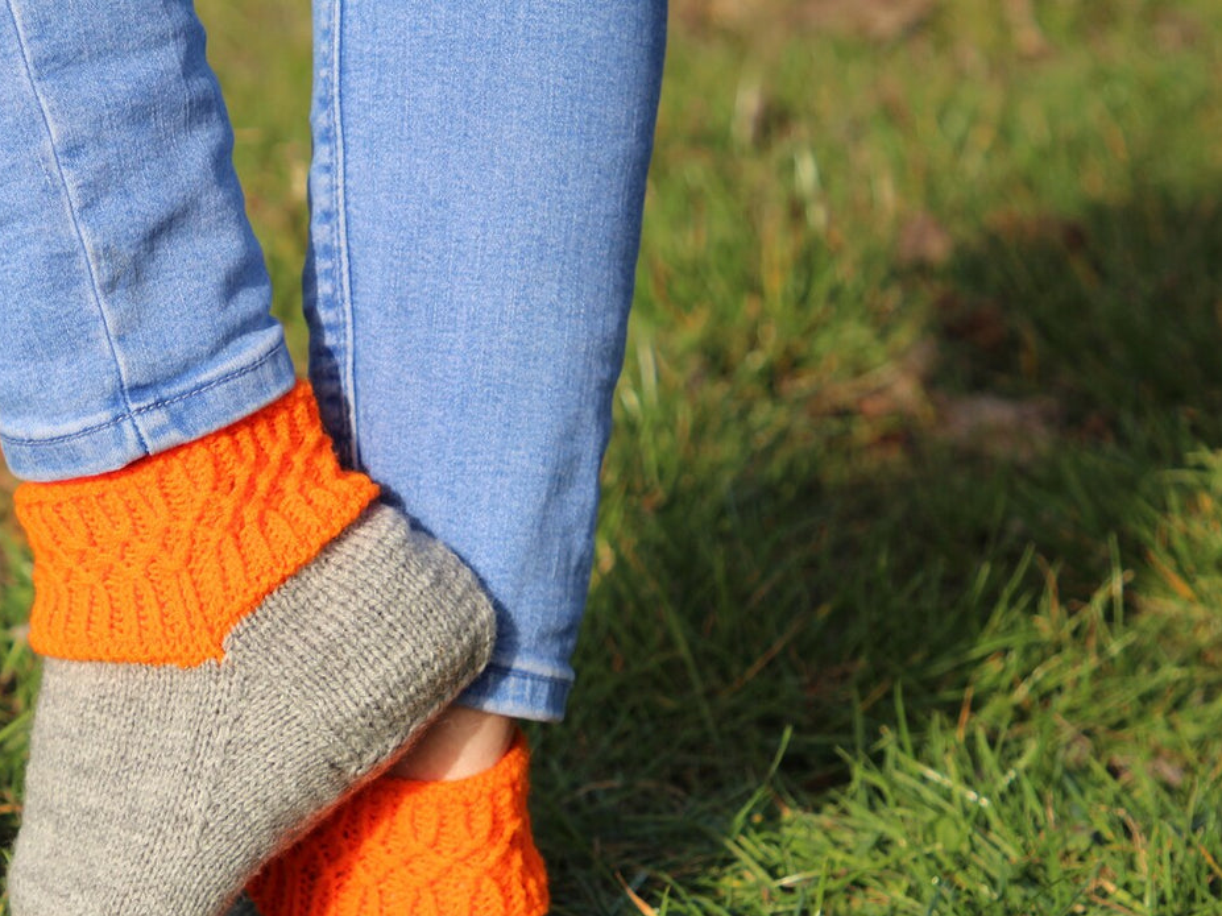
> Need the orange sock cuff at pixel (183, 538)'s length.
~104 millimetres
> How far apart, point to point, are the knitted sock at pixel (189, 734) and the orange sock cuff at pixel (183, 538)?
~62 millimetres
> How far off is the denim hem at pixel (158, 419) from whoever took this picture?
~663 millimetres
